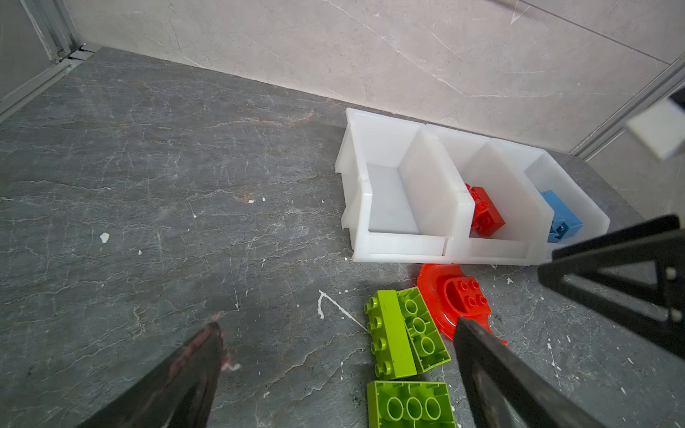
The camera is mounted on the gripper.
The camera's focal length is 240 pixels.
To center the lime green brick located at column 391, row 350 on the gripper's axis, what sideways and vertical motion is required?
Shift 1.6in to the right and 3.9in down.
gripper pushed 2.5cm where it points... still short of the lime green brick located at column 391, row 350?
Yes.
